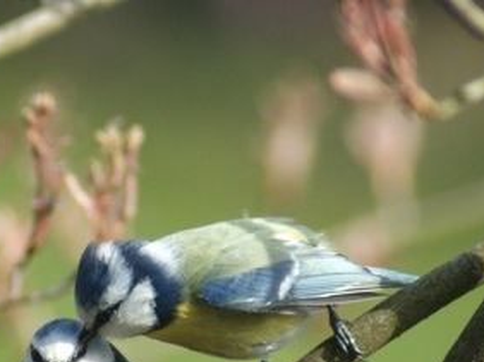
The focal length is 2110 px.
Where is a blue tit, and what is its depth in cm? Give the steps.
Position in the image: (223, 290)
Opposite edges: (76, 290), (412, 280)
Size in the image = √((412 − 76)² + (290 − 280)²) = 336 px
Actual size ≈ 11.8 cm
Depth = focal length × actual size ÷ size in the image = 2110 × 11.8 ÷ 336 = 74.1 cm
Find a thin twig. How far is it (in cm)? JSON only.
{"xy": [21, 299], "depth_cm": 69.2}
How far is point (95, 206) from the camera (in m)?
0.696
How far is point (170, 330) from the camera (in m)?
0.749
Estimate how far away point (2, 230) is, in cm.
85.5
